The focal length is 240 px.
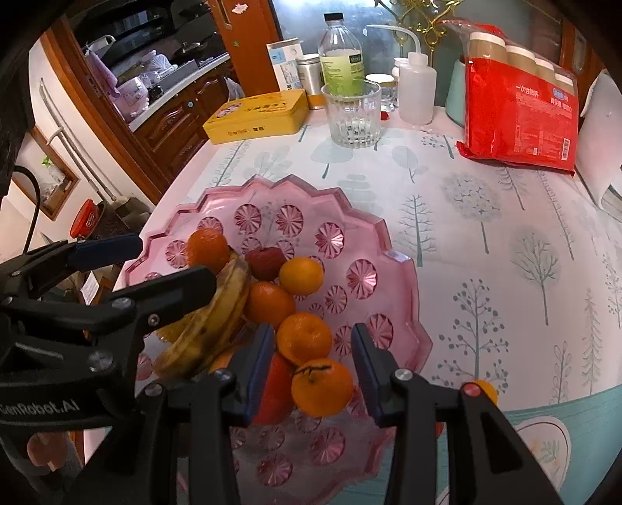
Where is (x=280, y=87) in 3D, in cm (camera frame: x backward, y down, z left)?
(-38.6, -37.4, 6.5)

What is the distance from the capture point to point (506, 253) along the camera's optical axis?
201mm

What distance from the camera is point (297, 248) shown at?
214mm

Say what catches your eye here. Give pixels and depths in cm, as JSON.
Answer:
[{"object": "red fruit", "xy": [278, 392], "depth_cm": 13.8}]

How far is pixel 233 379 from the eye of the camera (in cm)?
7.5

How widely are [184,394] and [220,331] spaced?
0.272 feet

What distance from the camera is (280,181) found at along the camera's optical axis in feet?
0.66

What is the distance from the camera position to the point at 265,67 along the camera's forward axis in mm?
383

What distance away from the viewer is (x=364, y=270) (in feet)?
0.56

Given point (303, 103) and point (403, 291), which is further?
point (303, 103)

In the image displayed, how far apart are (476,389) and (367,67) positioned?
1.584ft

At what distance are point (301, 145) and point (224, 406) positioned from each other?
36.0 cm

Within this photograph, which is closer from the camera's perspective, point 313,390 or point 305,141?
point 313,390

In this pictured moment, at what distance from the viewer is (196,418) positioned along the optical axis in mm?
54

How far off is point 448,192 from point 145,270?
0.36m

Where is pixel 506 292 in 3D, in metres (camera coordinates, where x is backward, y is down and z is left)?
(-0.183, 0.025, -0.200)

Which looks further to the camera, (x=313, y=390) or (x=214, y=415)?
(x=313, y=390)

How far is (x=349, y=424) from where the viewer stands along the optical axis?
0.418 ft
